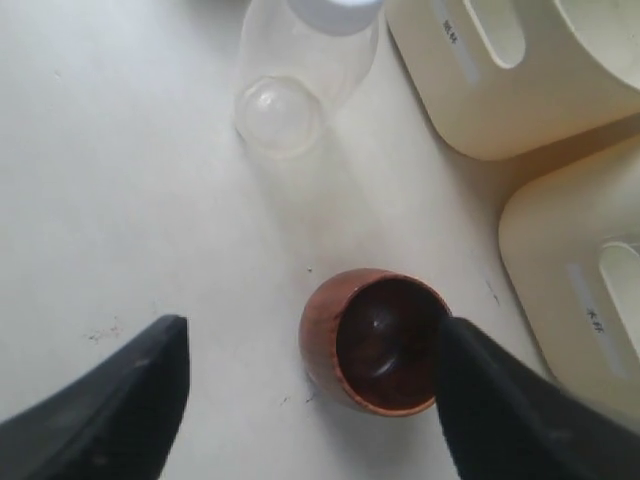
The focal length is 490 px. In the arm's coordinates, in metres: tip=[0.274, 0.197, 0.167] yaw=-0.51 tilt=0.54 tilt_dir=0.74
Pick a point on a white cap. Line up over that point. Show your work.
White cap: at (334, 17)
Spot straight below the gripper: (255, 315)
Offset right in the image ≈ 0.013 m
Offset up in the image ≈ 0.112 m
Image right, in the arm's axes = (cos(yaw), sin(yaw)) = (cos(-0.51), sin(-0.51)) = (0.873, -0.488)
Image up, in the arm's axes = (-sin(yaw), cos(yaw)) = (0.488, 0.873)
Move = offset right * image right + offset up * image up = 0.013 * (0.873, -0.488) + 0.112 * (0.488, 0.873) = (0.066, 0.091) m
Target = tip + move = (0.274, 0.197) + (0.066, 0.091) = (0.340, 0.288) m
Length of the move = sqrt(0.066^2 + 0.091^2) = 0.112 m
Lined up to begin with (within 0.02 m)? 0.112 >= 0.02, so no
